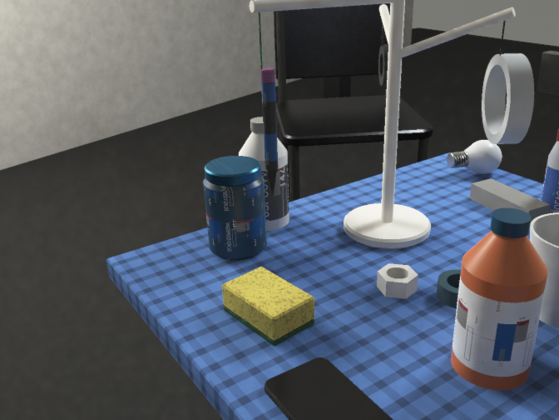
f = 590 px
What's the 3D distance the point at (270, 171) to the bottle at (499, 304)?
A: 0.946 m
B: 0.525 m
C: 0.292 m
C
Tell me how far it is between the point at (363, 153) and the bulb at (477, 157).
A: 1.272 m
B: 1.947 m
B
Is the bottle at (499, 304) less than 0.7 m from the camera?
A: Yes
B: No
A
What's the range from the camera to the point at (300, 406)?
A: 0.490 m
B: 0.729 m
A
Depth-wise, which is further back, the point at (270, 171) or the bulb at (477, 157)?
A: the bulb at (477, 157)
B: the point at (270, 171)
A
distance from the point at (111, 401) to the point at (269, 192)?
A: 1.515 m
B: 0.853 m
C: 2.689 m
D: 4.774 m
B
